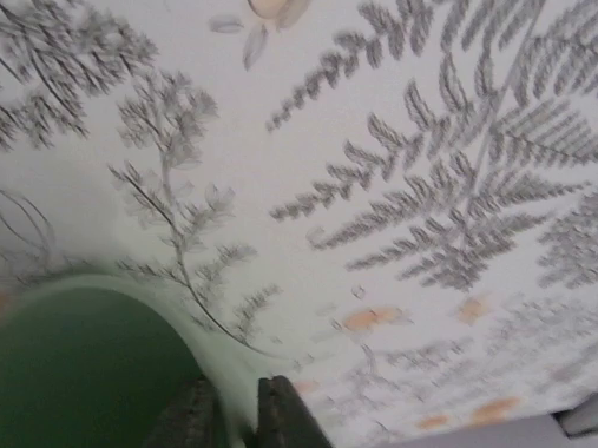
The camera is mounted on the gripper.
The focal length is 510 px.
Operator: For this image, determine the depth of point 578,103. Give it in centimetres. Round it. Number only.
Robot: 12
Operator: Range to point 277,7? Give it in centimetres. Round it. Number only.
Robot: 8
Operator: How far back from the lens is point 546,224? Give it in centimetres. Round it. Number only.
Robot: 16
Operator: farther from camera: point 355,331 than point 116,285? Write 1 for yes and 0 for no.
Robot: 1
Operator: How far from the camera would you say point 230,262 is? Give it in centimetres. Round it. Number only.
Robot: 13
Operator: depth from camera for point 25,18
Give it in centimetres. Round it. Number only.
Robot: 7
